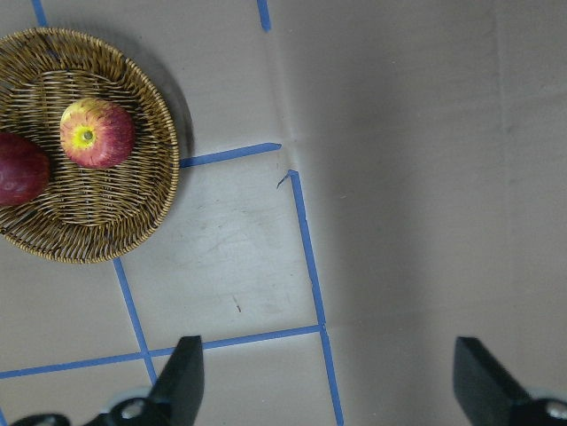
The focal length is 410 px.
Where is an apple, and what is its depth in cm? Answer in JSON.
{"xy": [97, 128], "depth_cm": 40.9}
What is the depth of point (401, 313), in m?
0.528
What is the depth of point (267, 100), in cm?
45.8
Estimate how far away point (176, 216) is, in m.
0.500
